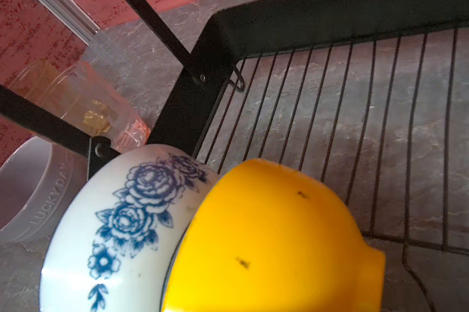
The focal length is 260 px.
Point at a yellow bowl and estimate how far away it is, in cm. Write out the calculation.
Location: (272, 306)
Opposite edges: (168, 283), (379, 311)
Apparent span = √((379 - 168)² + (311 - 283)²) = 213 px
Physical span ≈ 6.1 cm
Depth = focal length × physical span / apparent span = 260 × 6.1 / 213 = 7.4 cm
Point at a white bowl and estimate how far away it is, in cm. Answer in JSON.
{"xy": [129, 215], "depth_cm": 10.5}
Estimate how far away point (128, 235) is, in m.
0.102
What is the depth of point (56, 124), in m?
0.123
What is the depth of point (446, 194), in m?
0.162
